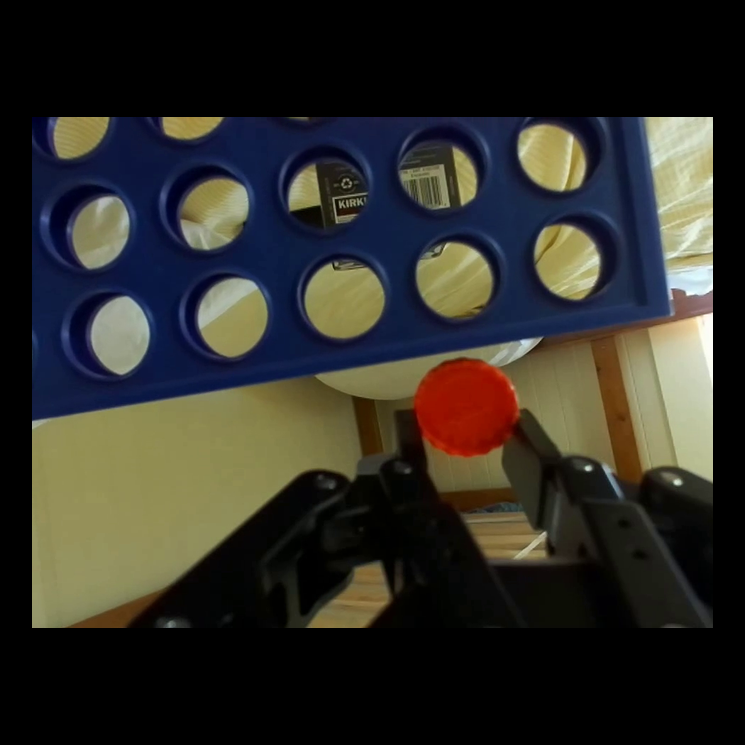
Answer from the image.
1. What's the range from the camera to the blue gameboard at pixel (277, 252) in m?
Roughly 0.15 meters.
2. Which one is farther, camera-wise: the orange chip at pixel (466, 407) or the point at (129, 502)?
The point at (129, 502).
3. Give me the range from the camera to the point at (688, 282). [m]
Roughly 1.22 meters.
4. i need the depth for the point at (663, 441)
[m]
Roughly 1.50 meters.
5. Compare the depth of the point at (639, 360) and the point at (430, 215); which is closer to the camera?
The point at (430, 215).
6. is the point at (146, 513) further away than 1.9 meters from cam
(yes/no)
No.
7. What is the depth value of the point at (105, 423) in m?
Roughly 1.35 meters.
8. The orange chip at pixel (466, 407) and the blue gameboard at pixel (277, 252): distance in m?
Roughly 0.07 meters.
